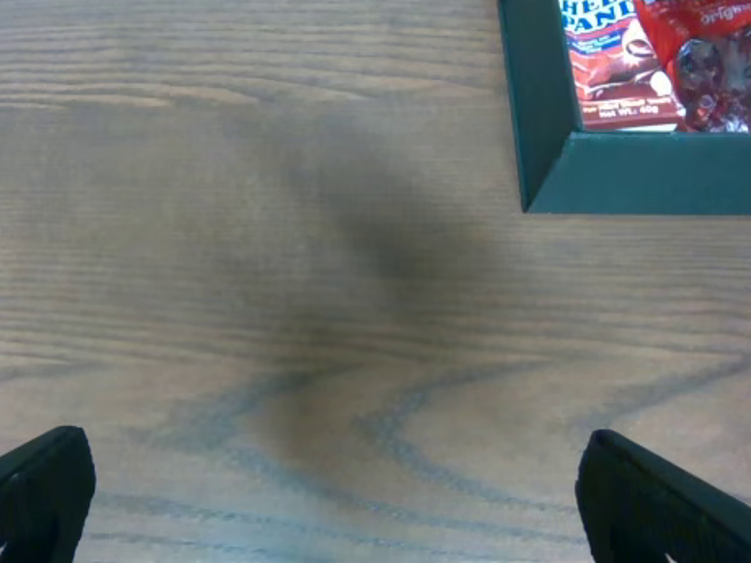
Input: Please give the horizontal and the vertical move that line up the jaws with the red snack bag at pixel (720,18). Answer in inches.
Output: Right 9.2 inches, up 2.7 inches
Input: Determine whether the box at pixel (614,172) is within 4 inches of the end-effector fingertips.
Output: No
Input: Please estimate how far the red snack bag at pixel (720,18) lies ahead of the gripper tips along its pointing axis. Answer in inches.
Output: 11.0 inches
